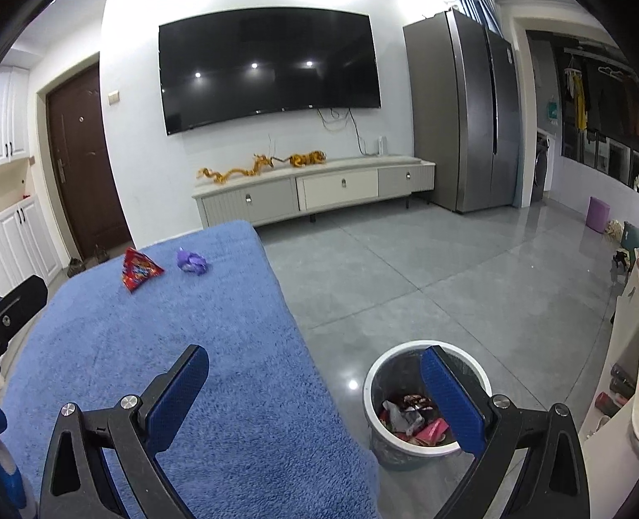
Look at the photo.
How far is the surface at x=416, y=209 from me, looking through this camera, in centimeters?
Approximately 196.0 cm.
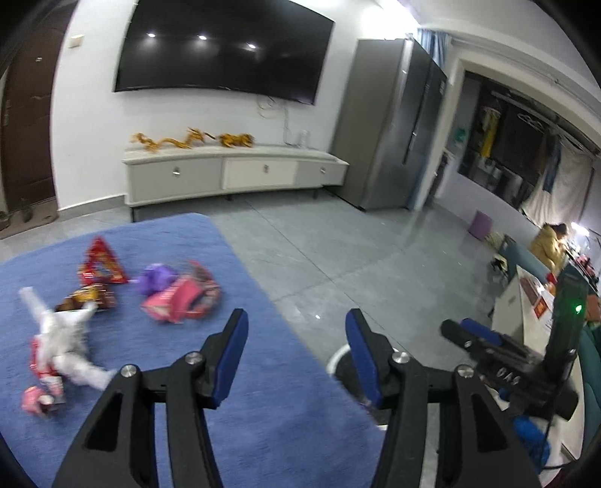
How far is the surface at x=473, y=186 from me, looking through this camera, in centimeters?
Approximately 291.0 cm.
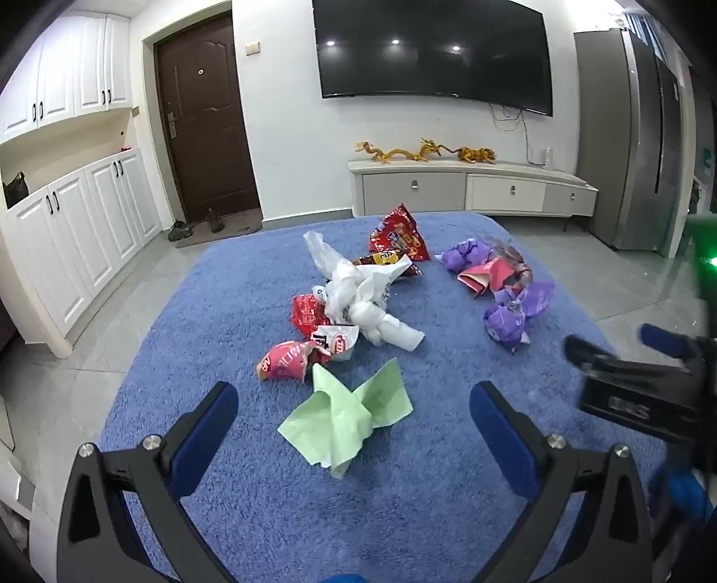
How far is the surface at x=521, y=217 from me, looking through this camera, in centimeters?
Approximately 170.2 cm.
